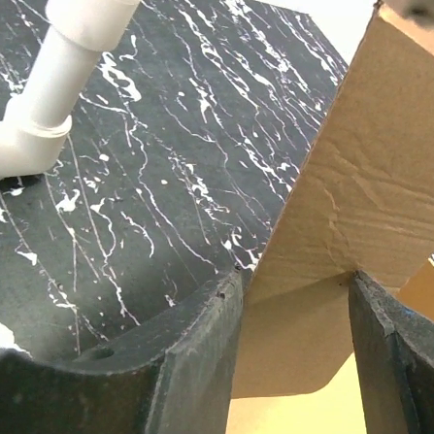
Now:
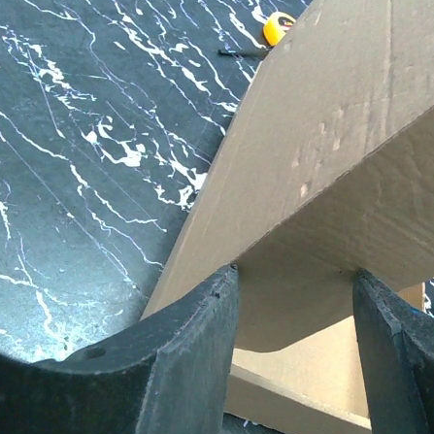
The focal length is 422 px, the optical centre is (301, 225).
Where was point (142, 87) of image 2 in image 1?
[260, 202]
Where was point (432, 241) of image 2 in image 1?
moved
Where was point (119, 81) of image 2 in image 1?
[244, 195]
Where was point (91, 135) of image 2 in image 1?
[228, 243]
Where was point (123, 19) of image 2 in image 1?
[245, 141]
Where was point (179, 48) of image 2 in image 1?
[283, 166]
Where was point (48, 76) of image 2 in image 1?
[197, 190]
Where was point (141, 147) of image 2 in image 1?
[261, 255]
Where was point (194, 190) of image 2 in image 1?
hidden
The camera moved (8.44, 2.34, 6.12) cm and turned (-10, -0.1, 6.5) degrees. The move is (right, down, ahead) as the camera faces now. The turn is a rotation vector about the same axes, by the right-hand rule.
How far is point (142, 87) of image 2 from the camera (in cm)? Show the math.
In image 1: (260, 202)
Lens distortion: small
Corrected for the turn = (260, 202) rotated by (10, 0.1, -6.5) degrees = (253, 132)
Shift in x = 253 - 142 = 111 px
Pixels from centre = 253 - 301 = -48 px
Depth = (focal length * move right - pixels from centre * move ahead) / shift = (422 * 8.44 - (-48) * 6.12) / 111 = (3561.68 - (-293.76)) / 111 = 3855.44 / 111 = 34.7 cm
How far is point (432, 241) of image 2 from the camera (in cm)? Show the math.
In image 1: it moved, so can't triangulate
Depth ~ 12.9 cm
